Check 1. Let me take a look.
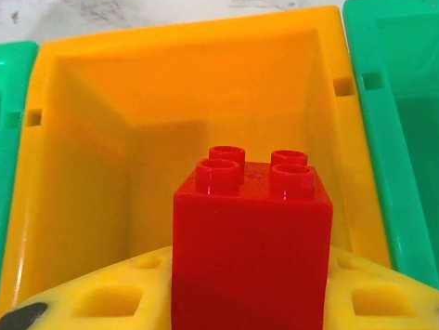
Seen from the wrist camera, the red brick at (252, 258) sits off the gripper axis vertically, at 2 cm up.
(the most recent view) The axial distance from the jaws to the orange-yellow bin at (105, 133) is 9 cm.
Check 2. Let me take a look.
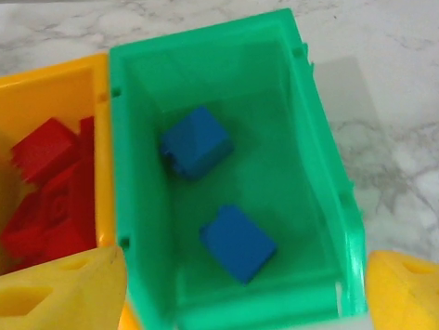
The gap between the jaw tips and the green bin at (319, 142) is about 11 cm.
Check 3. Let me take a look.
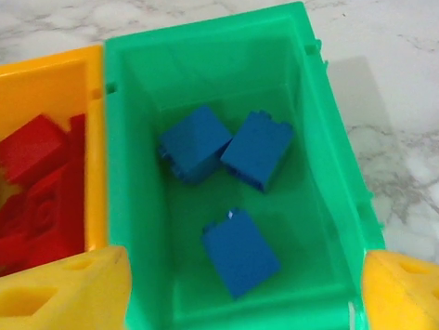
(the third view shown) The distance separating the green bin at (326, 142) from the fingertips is 10 cm.
